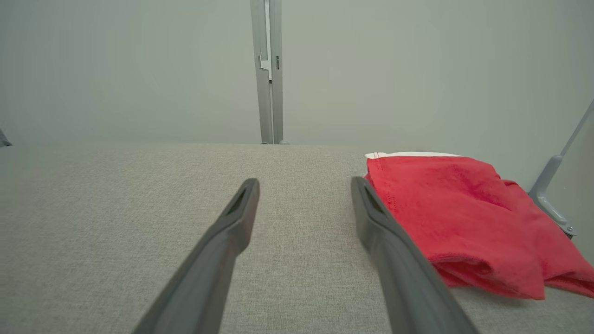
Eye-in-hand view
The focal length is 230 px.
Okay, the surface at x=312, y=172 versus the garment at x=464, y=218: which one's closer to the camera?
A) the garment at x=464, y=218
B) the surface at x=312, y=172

A)

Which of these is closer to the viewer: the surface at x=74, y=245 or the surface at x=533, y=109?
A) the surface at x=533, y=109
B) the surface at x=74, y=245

B)

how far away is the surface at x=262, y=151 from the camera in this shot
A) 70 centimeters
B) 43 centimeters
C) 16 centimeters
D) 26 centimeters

B)

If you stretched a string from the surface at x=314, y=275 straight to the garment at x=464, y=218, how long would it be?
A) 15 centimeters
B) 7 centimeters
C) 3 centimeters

A)

